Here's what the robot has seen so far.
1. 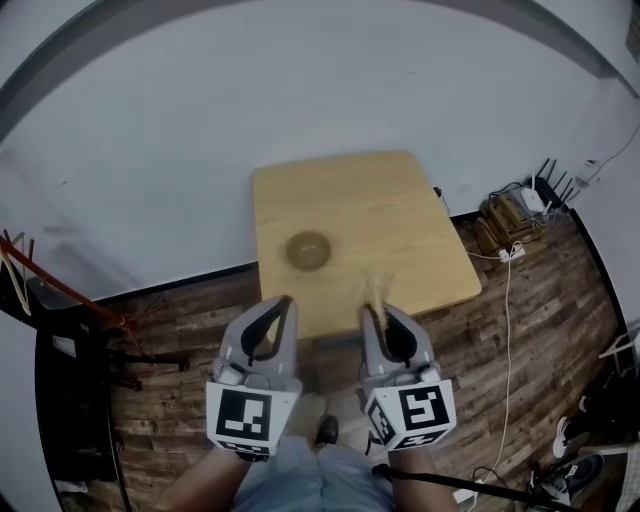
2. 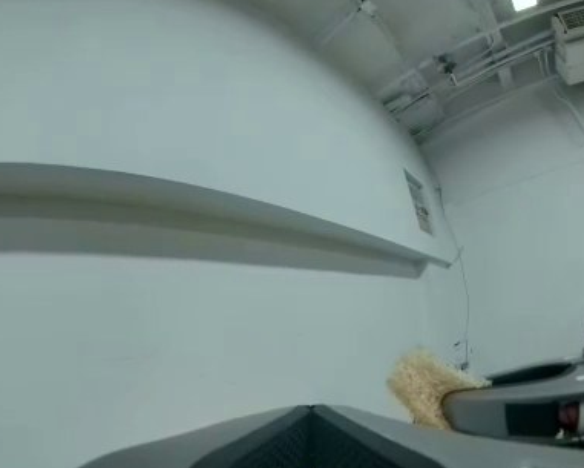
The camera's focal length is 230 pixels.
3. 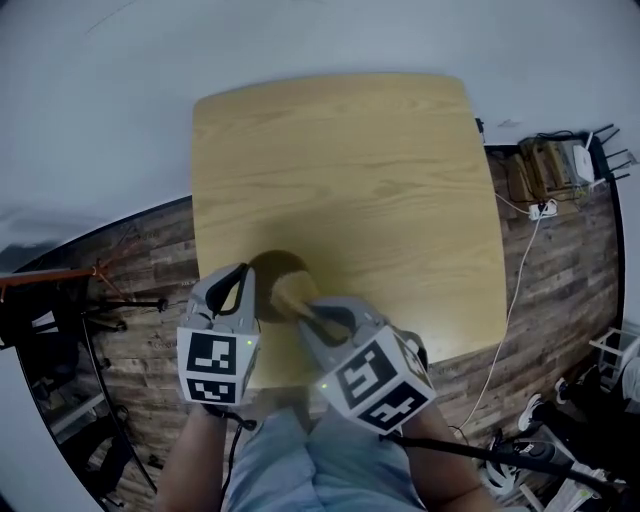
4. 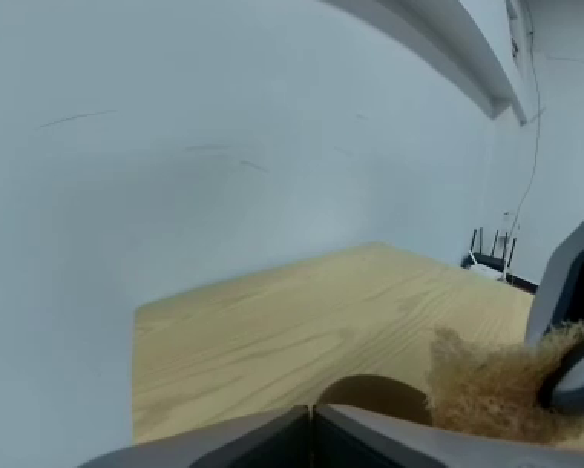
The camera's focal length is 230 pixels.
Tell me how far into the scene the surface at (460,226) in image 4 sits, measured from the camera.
~96.5 cm
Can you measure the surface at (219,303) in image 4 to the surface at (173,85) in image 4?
~33.5 cm
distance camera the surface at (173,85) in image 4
~31.1 cm
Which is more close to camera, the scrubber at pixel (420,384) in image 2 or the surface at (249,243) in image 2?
The scrubber at pixel (420,384) in image 2
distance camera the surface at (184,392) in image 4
~18.0 cm
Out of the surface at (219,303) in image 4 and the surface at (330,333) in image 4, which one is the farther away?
The surface at (219,303) in image 4
